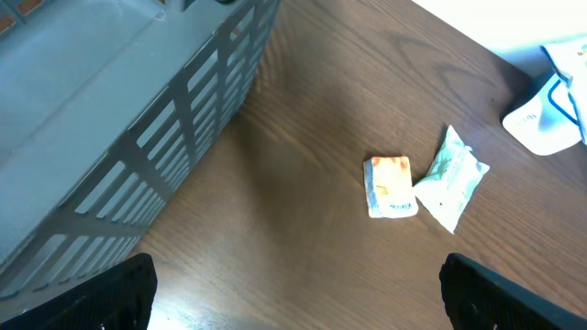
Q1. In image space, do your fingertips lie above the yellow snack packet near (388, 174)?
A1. no

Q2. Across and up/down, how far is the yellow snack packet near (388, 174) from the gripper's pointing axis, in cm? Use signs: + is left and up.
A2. -11.5, -10.0

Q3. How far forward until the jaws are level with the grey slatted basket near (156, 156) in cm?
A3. 9.1

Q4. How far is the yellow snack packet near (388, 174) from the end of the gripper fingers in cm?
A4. 29.8

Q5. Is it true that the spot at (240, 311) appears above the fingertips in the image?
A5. no

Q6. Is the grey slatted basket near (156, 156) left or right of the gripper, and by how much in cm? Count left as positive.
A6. +8.3

